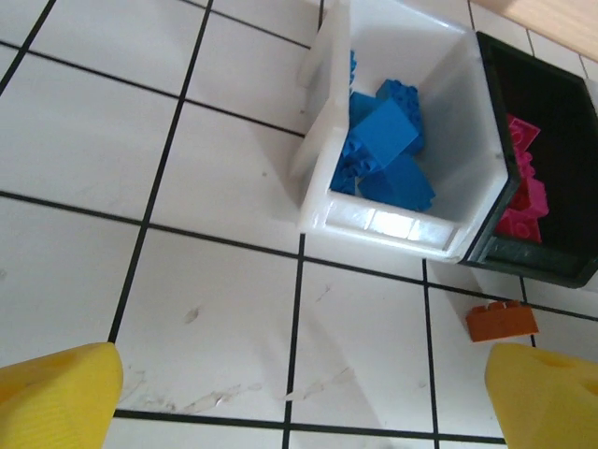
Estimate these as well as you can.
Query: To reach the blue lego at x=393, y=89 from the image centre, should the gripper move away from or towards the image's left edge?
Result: away from
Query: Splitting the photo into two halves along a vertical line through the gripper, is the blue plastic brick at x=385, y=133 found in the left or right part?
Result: right
